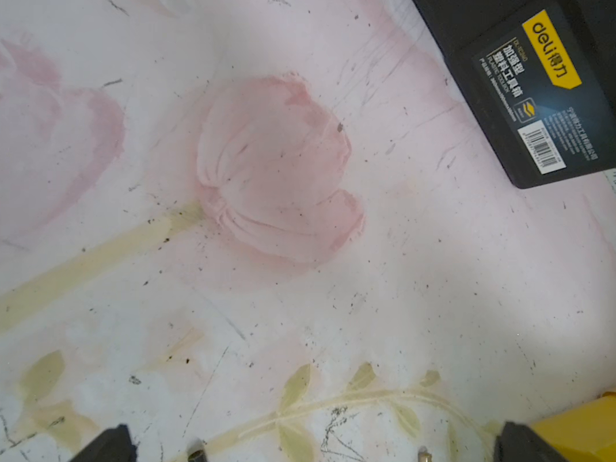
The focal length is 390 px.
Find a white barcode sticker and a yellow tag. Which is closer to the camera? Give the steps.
White barcode sticker: at (536, 137), depth ≈ 30.7 cm
Yellow tag: at (540, 30), depth ≈ 26.3 cm
Comparison: 26.3 < 30.7
Closer: yellow tag
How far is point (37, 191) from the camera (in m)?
0.163
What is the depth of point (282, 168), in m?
0.228
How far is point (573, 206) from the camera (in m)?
0.406
